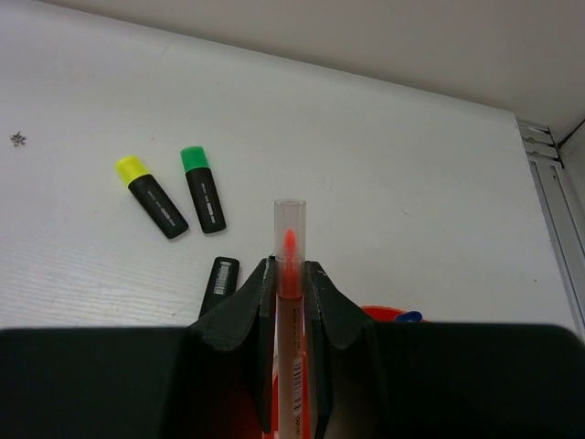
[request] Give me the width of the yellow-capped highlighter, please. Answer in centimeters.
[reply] About 2.5 centimeters.
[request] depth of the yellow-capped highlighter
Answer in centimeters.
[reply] About 36.1 centimeters.
